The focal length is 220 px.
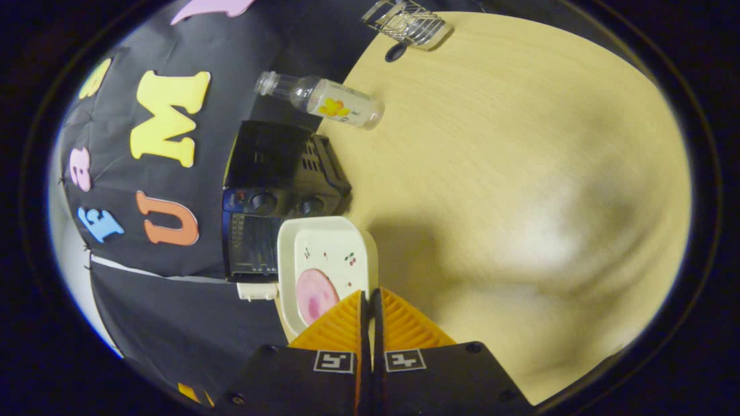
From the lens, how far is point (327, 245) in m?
0.202

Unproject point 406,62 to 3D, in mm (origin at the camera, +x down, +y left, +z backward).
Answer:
(-261, -59, -263)

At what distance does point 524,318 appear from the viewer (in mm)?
121

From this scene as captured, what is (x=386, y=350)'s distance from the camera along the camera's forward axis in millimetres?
73

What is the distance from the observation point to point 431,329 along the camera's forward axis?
0.288 ft

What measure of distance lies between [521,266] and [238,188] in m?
0.315

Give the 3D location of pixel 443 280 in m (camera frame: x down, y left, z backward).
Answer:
(0.083, -0.075, -0.199)

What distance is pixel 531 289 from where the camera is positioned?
12.5 centimetres

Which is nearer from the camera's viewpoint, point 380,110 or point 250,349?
point 380,110

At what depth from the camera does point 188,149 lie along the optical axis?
1.525 ft

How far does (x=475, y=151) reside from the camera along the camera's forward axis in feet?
0.597

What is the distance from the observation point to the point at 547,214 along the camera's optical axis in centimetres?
12.5

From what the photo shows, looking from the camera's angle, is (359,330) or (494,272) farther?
(494,272)

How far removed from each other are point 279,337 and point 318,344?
1.080 meters

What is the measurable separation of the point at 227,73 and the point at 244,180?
46.9 centimetres

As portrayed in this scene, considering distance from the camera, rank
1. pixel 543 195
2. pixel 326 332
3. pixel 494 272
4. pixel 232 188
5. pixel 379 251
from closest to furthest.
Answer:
pixel 326 332 < pixel 543 195 < pixel 494 272 < pixel 232 188 < pixel 379 251

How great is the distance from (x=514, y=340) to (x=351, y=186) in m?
0.328
